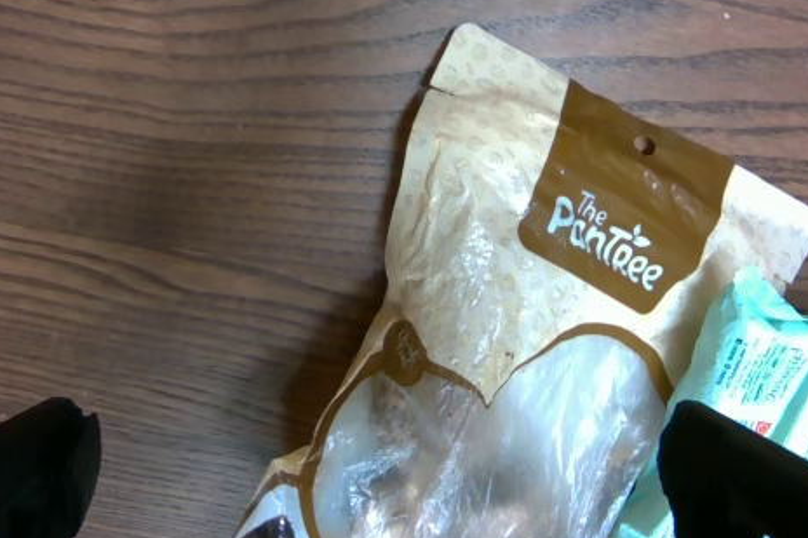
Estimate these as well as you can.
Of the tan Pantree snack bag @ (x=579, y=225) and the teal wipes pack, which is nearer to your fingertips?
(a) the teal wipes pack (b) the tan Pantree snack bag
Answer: (b)
